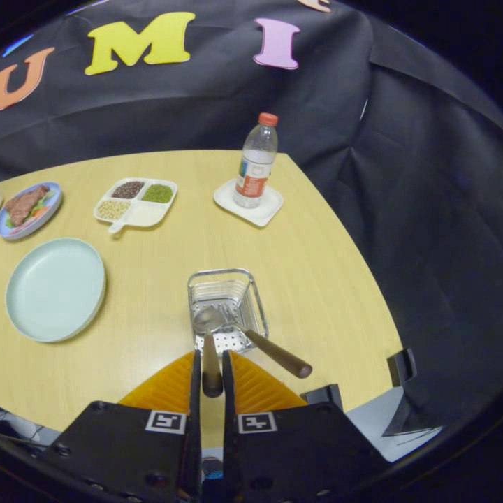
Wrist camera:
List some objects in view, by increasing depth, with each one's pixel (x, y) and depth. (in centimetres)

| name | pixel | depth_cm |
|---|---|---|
| blue oval plate | [57, 289] | 30.6 |
| metal wire basket | [234, 292] | 31.0 |
| clear plastic bottle | [260, 147] | 35.4 |
| white divided dish | [140, 213] | 42.8 |
| white divided dish | [272, 200] | 49.7 |

